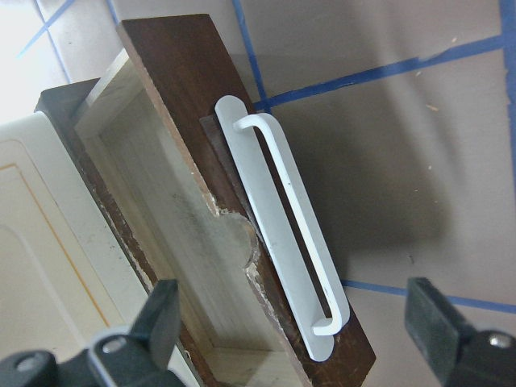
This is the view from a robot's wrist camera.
Input: How far left/right must the TCP travel to sit in line with the white handle at [326, 326]?
Output: 3.1 centimeters right
Input: how about the white handle at [326, 326], up or down from the gripper's centerline in the gripper cam?
Output: down
Input: Along the gripper's pointing direction, how far is the fingertip plane from the white handle at [326, 326]?
Output: 9.4 centimeters
